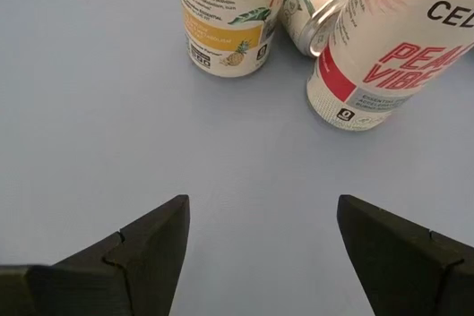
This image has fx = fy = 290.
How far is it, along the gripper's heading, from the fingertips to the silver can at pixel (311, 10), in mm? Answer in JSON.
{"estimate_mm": 89}
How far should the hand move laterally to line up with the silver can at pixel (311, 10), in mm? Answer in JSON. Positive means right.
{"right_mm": 32}
